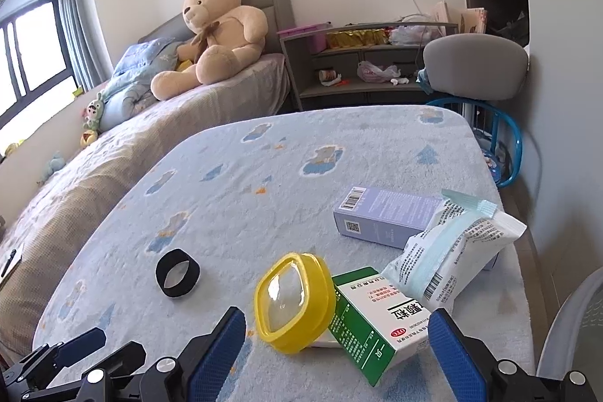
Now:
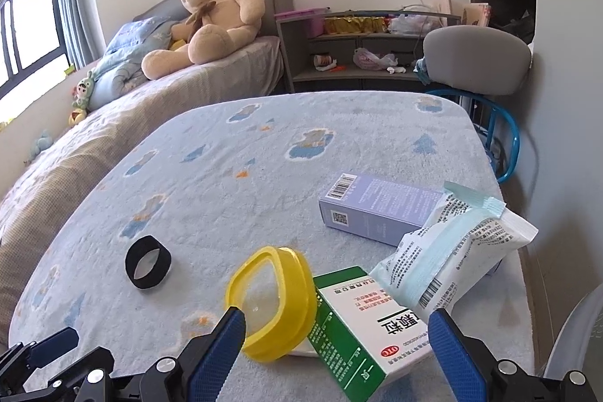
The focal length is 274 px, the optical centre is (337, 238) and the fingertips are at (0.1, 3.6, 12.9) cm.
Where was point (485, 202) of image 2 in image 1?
[479, 205]
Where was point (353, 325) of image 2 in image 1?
[368, 313]
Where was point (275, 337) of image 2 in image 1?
[300, 331]
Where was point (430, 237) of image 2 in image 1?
[431, 238]
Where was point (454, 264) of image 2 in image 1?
[452, 259]
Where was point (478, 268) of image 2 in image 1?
[475, 263]
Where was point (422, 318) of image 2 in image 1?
[426, 306]
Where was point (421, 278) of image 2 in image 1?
[424, 274]
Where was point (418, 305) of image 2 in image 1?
[423, 297]
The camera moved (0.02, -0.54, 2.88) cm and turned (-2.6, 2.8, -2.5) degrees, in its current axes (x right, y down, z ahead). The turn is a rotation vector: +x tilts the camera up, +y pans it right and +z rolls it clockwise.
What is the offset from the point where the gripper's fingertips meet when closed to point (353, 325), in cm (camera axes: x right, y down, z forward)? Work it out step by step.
Match in image 1: (368, 313)
Lens distortion: small
With the camera's turn undone = (368, 313) rotated by (2.6, -2.8, 2.5) degrees = (351, 300)
Shift in y = 300 − 325 = -25 px
Pixels from centre = 300 − 238 = 62 px
Depth = (focal length × move down − pixels from centre × move ahead) ÷ shift = (274 × (-0.54) − 62 × 2.88) ÷ (-25) = (-147.96 − 178.56) ÷ (-25) = -326.52 ÷ (-25) = 13.1 cm
Right of the camera = (x − centre x) × depth ÷ focal length = (353 − 337) × 13.1 ÷ 274 = 0.8 cm
Down from the camera = (y − centre y) × depth ÷ focal length = (325 − 238) × 13.1 ÷ 274 = 4.2 cm
From the fingertips = (right, down, depth) − fingertips = (0.8, 4.2, 13.1) − (0.1, 3.6, 12.9) = (0.7, 0.6, 0.2) cm
If I closed now, would that point be between the fingertips? yes
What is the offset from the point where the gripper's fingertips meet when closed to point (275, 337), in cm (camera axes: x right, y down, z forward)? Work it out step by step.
Match in image 1: (300, 331)
Lens distortion: too large to triangulate
Depth by eye ≈ 14.0 cm
Right of the camera ≈ -3.4 cm
Down from the camera ≈ 5.4 cm
From the fingertips = (right, down, depth) − fingertips = (-3.4, 5.4, 14.0) − (0.1, 3.6, 12.9) = (-3.5, 1.8, 1.1) cm
If I closed now, would that point be between the fingertips? no
